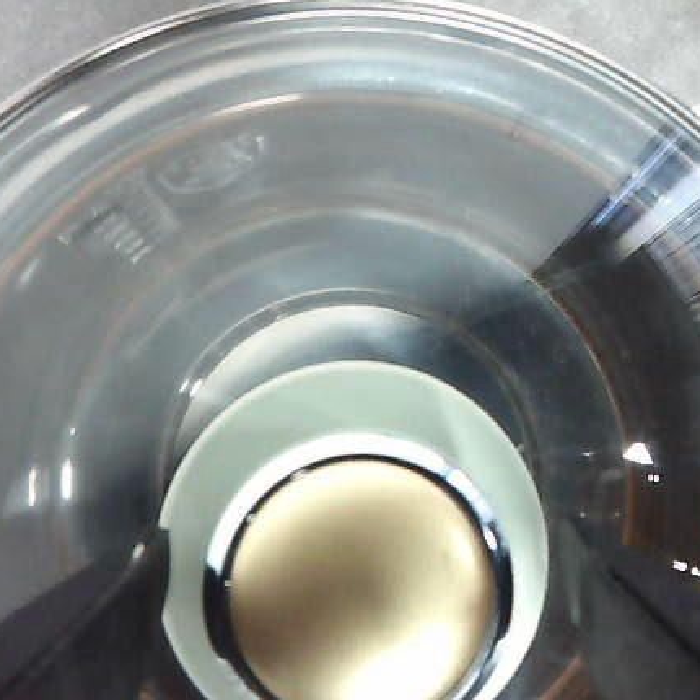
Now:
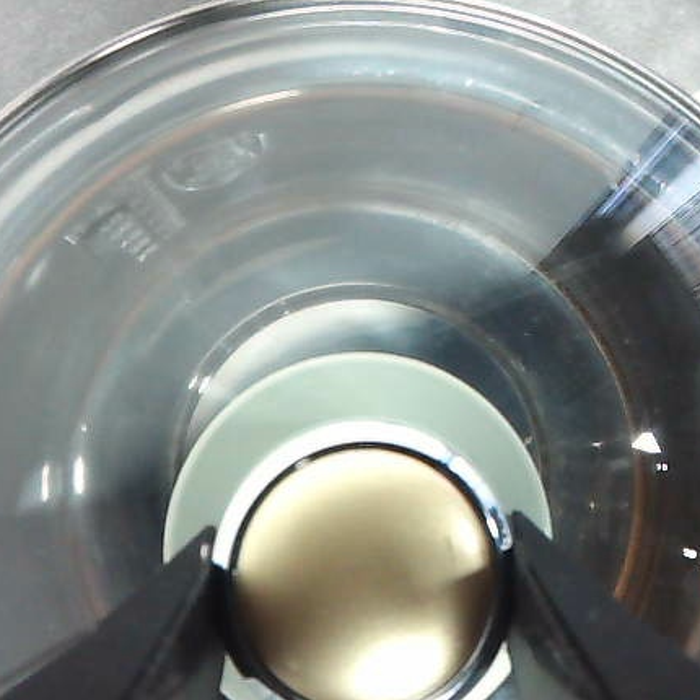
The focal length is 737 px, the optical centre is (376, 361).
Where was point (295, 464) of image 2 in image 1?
[291, 476]
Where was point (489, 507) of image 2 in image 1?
[487, 520]
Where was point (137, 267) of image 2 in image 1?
[130, 268]
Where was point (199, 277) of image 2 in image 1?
[192, 279]
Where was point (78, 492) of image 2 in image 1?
[66, 495]
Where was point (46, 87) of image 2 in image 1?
[42, 85]
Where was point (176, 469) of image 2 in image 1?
[167, 475]
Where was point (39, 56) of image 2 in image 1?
[35, 53]
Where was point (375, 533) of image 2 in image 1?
[369, 543]
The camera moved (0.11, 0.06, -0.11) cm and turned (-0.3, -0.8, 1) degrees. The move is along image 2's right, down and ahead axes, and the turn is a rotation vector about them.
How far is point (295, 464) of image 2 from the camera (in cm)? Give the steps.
Same point in image 1: (291, 476)
Lens distortion: small
Without the rotation = (291, 476) rotated by (0.3, 0.8, -1) degrees = (303, 473)
Shift in y = 473 - 464 = 9 px, too small to triangulate
Depth ≈ 11.0 cm
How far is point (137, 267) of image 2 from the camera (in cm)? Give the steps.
Same point in image 1: (130, 268)
Lens distortion: small
Without the rotation = (130, 268) rotated by (0.3, 0.8, -1) degrees = (140, 269)
Shift in x = 140 - 137 = 3 px, too small to triangulate
Depth ≈ 22.1 cm
